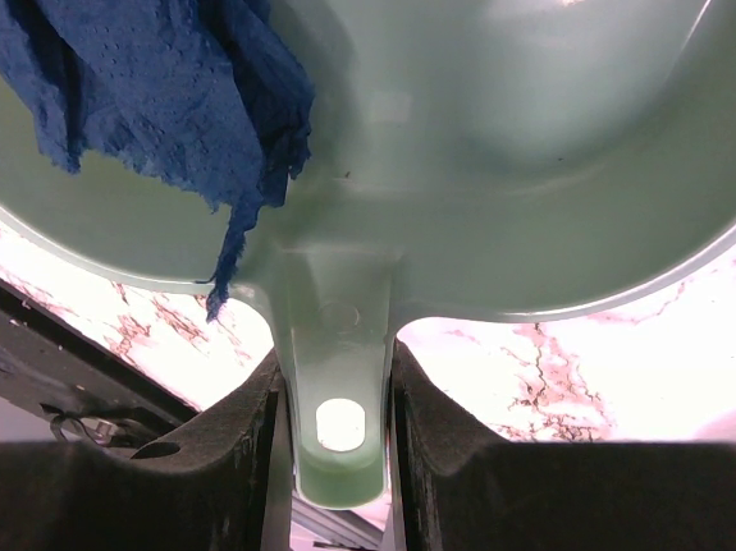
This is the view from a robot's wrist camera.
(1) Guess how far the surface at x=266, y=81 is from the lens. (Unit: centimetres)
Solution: About 8.4 centimetres
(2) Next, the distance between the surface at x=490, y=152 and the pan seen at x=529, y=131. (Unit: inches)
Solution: About 0.4 inches
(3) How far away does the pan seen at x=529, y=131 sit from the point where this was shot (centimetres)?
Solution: About 10.7 centimetres
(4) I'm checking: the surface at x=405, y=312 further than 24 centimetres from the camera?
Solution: No
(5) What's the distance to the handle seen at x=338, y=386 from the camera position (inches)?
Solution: About 4.6 inches
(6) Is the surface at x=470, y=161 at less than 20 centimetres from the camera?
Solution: Yes
